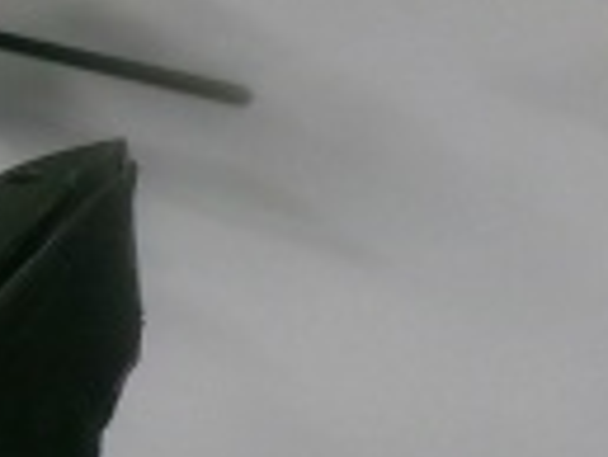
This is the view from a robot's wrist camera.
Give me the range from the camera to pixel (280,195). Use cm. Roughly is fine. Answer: 33 cm
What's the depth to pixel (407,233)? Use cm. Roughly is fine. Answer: 31 cm
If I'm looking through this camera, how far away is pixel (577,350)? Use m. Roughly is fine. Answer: 0.26 m
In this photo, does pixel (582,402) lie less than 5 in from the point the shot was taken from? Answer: nope
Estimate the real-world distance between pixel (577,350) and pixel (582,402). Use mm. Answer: 18 mm
